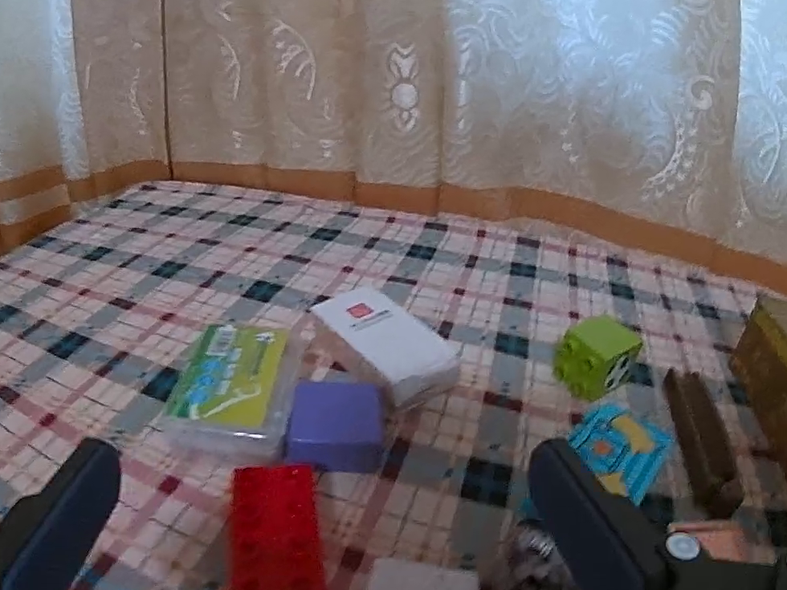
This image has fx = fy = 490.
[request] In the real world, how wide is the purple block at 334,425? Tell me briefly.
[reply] I'd say 3.9 centimetres.
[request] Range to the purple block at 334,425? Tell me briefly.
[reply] That's 20.2 centimetres.
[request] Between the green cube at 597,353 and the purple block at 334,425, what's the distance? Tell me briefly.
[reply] Looks like 14.0 centimetres.
